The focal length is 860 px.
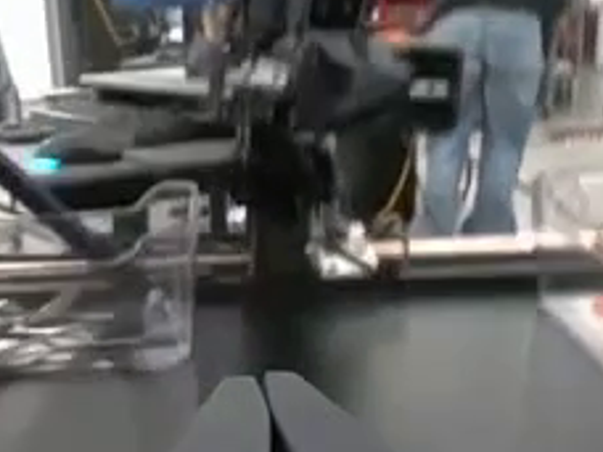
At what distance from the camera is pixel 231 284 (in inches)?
31.01

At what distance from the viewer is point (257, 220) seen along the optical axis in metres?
0.762

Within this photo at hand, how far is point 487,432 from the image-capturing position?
0.517 meters

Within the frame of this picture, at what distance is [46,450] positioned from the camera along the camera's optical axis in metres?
0.491

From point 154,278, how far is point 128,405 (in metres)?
0.121

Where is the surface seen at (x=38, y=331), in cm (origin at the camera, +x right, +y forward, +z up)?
(-20.6, 64.5, -8.2)

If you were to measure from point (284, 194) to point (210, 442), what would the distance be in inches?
26.61

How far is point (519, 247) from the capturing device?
81.4cm

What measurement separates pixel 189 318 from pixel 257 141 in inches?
6.89

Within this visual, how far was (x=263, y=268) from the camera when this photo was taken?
2.559 feet

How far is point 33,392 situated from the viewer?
1.870 feet

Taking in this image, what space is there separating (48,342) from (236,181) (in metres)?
0.219

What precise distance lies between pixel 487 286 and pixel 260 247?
198mm

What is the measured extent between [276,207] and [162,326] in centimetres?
17.7

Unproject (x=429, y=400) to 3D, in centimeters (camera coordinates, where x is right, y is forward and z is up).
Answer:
(7.8, 55.6, -11.0)

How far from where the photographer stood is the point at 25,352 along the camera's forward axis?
62.5cm

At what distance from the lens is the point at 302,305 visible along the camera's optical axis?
2.405 ft

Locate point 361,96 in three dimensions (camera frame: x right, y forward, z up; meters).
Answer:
(0.035, 0.568, 0.083)
